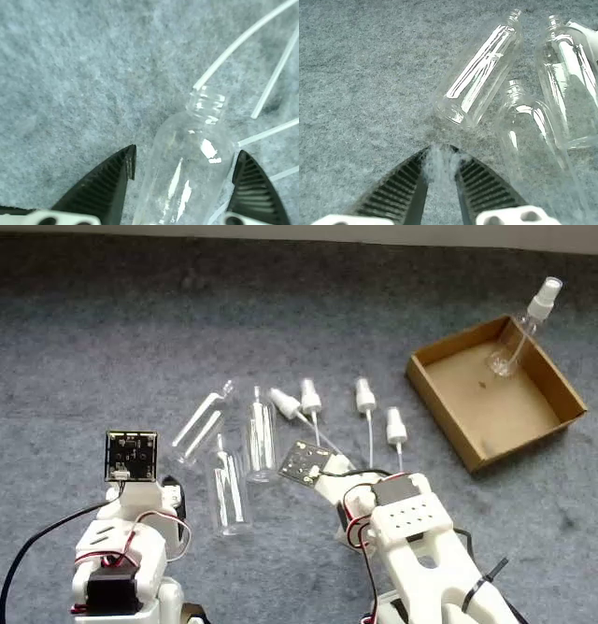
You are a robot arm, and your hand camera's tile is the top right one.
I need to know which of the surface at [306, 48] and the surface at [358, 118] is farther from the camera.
the surface at [306, 48]
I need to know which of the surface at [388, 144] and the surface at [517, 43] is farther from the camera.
the surface at [517, 43]
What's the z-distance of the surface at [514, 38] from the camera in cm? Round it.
23 cm
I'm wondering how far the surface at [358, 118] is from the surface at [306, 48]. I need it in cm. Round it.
10 cm
